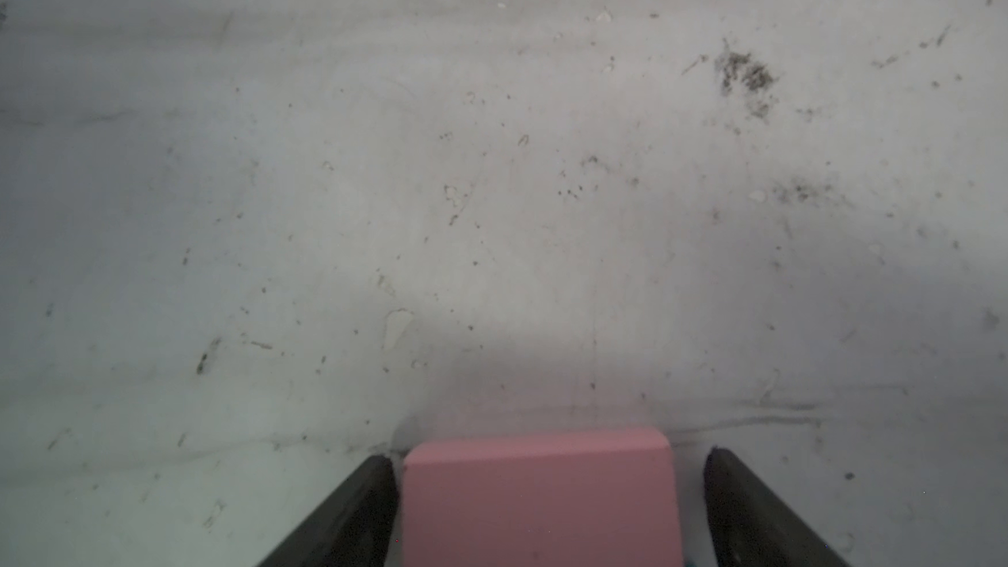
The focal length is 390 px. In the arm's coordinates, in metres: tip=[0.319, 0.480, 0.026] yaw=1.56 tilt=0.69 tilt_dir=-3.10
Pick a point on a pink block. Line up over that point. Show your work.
Pink block: at (542, 521)
Going straight down, the gripper lands at: (541, 471)
Gap right in the image ≈ 0.001 m
Gap up in the image ≈ -0.007 m
Image right, in the arm's axes = (cos(yaw), sin(yaw)) = (cos(1.56), sin(1.56)) = (0.011, 1.000)
Image up, in the arm's axes = (-sin(yaw), cos(yaw)) = (-1.000, 0.011)
Move = gap right * image right + gap up * image up = 0.001 * (0.011, 1.000) + (-0.007) * (-1.000, 0.011) = (0.007, 0.001) m
Goal = tip + move = (0.319, 0.480) + (0.007, 0.001) = (0.326, 0.481) m
Distance to move = sqrt(0.007^2 + 0.001^2) = 0.007 m
Lined up before moving (within 0.02 m)? 0.007 < 0.02, so yes
